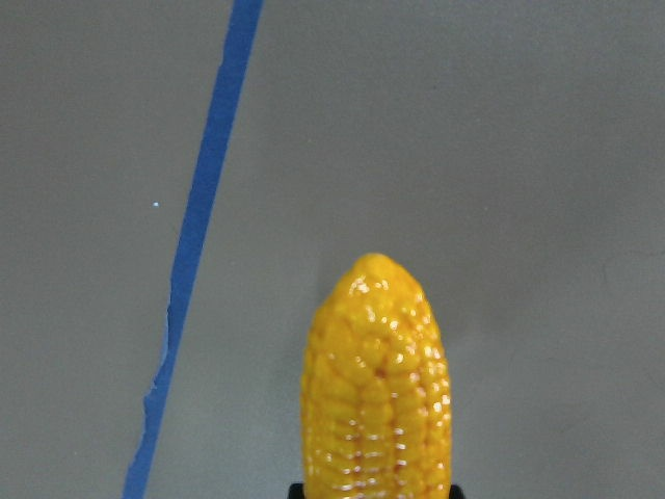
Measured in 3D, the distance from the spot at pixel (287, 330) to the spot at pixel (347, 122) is 0.086 metres.
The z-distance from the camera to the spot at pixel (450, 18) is 0.163 metres.
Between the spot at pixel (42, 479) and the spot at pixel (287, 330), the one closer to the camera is the spot at pixel (287, 330).
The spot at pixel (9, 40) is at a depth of 0.176 metres.
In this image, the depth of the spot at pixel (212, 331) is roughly 0.201 metres.
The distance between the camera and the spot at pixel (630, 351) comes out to 0.189 metres.
